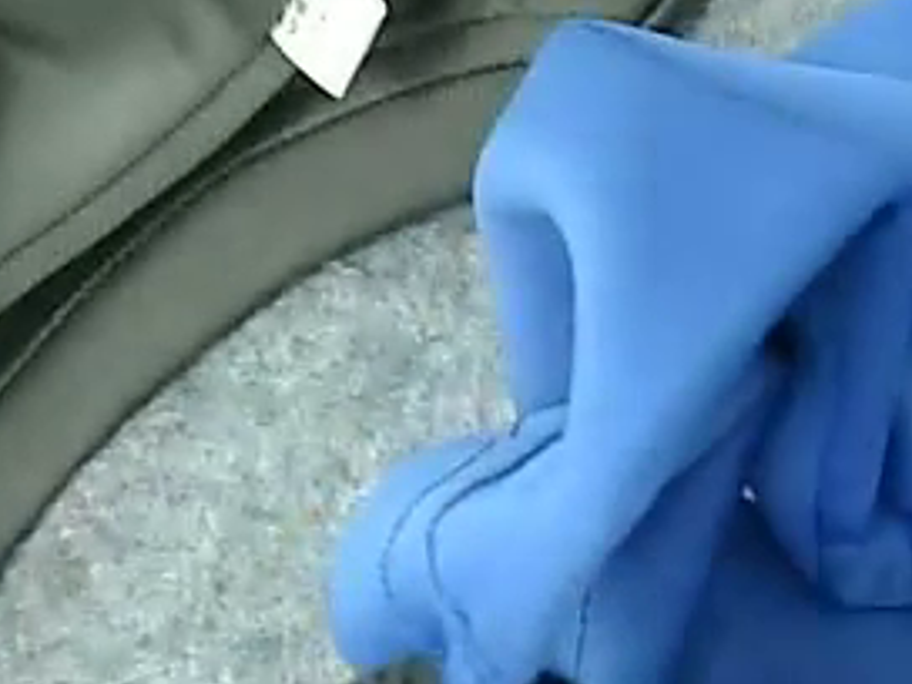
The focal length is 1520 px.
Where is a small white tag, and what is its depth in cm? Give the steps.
Position in the image: (330, 28)
Opposite edges: (293, 0), (371, 47)
Apparent size = sqrt((371 - 293)**2 + (47 - 0)**2) = 91 px
Physical size ~ 1.1 cm
Depth = focal length * physical size / apparent size = 1520 * 1.1 / 91 = 18.4 cm
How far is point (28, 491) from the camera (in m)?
0.194
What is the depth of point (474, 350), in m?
0.193
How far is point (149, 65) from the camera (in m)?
0.189
